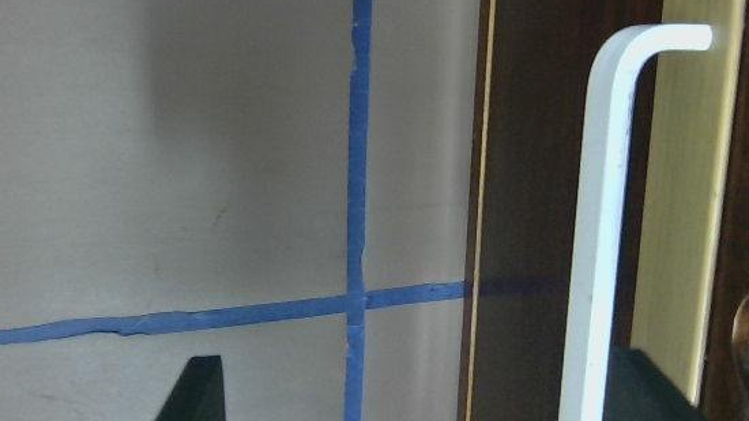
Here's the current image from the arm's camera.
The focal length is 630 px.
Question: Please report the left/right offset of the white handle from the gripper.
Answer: 5.9 centimeters right.

